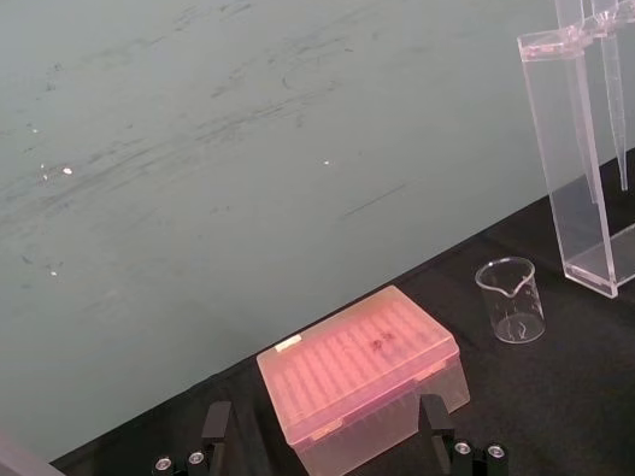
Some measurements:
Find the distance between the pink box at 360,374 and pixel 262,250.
approx. 40.6 centimetres
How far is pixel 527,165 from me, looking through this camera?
approx. 79.3 centimetres
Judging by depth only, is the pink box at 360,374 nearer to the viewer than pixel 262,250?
yes
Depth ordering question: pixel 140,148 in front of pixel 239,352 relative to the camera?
yes
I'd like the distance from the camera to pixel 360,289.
approx. 76.1 centimetres
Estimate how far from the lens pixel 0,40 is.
approx. 51.7 centimetres
